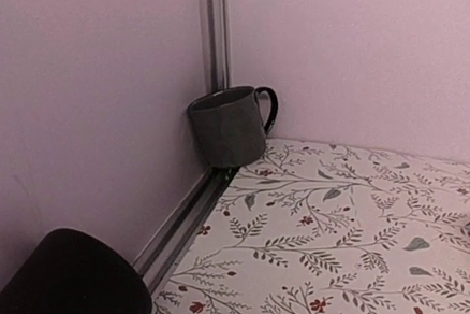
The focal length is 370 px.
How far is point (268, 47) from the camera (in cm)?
48.8
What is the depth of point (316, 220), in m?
0.369
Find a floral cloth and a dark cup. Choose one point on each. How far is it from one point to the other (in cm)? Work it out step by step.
Floral cloth: at (332, 246), depth ≈ 33.2 cm
Dark cup: at (231, 132), depth ≈ 45.7 cm
Gap in the image plane ≈ 15.2 cm
Depth gap = 45.7 − 33.2 = 12.5 cm
Straight-line distance = √(gap in the image plane² + depth gap²) = √(15.2² + 12.5²) = 19.7 cm
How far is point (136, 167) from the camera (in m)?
0.378
